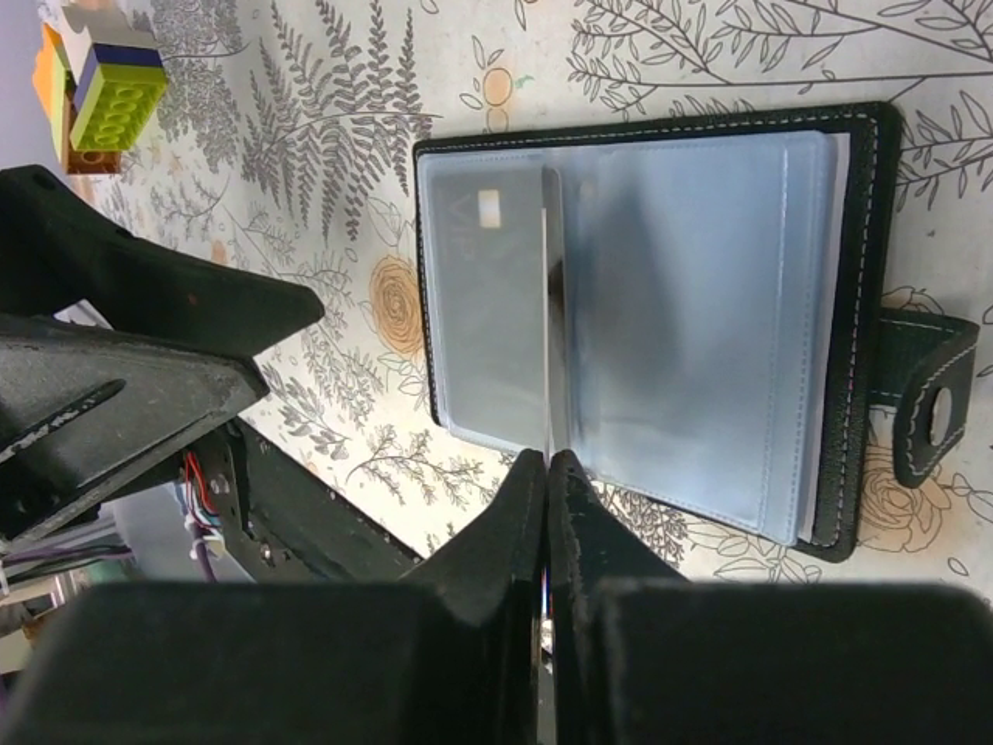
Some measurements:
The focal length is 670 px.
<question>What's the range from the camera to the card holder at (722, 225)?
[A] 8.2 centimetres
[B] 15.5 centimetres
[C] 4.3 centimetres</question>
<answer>[B] 15.5 centimetres</answer>
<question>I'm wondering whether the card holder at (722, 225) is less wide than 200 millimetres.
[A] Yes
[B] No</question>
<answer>[A] Yes</answer>
